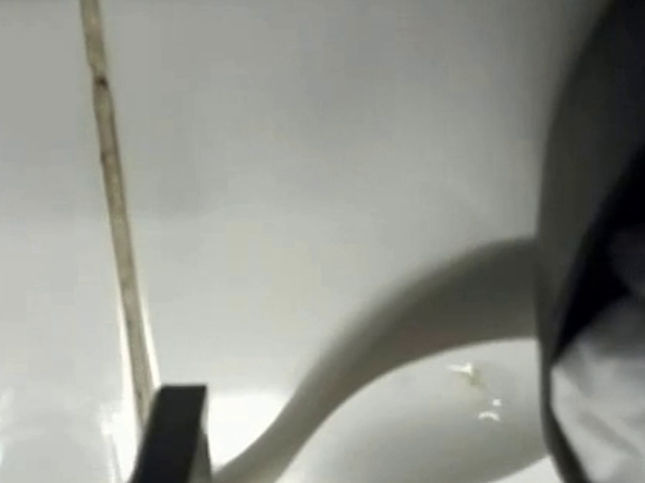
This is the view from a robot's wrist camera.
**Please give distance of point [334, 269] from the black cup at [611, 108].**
0.052 m.

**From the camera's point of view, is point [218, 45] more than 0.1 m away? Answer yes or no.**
Yes.

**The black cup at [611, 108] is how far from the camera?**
0.146 m.

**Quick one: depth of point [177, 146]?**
0.163 m.

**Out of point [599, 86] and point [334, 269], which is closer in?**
Point [599, 86].

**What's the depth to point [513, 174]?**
0.173 m.

